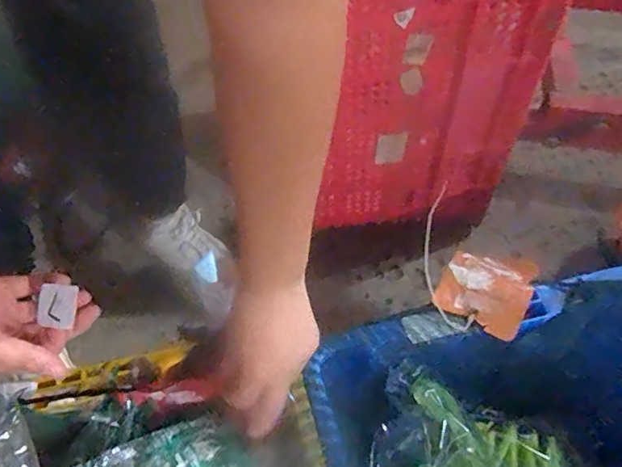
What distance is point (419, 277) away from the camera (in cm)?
85.0

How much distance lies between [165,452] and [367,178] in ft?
1.588

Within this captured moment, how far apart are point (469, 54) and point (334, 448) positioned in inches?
17.75

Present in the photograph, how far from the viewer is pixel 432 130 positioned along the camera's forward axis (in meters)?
0.707

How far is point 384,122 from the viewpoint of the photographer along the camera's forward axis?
686 mm

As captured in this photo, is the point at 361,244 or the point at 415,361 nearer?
the point at 415,361

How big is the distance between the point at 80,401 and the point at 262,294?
205 mm

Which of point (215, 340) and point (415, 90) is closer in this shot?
point (215, 340)

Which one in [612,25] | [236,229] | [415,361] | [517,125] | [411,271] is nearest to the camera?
[236,229]

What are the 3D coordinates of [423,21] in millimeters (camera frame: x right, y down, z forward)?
(118, -225, 557)

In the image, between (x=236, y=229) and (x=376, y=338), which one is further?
(x=376, y=338)

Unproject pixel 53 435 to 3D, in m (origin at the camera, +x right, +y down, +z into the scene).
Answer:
(-0.221, 0.173, 0.430)

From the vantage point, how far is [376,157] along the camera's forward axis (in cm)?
74.3

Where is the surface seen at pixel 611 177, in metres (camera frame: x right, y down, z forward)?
(0.546, -0.102, 0.981)

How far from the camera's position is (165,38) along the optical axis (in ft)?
0.943

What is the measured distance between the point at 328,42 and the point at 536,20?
411 mm

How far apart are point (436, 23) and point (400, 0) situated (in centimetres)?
5.0

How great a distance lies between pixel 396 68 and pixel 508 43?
12.5cm

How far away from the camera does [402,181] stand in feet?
2.589

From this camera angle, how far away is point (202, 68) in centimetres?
29.9

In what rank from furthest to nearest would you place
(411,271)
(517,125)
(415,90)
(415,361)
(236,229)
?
(411,271) → (517,125) → (415,90) → (415,361) → (236,229)

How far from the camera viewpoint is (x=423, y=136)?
71.5 centimetres

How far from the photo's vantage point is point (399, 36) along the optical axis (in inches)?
22.65
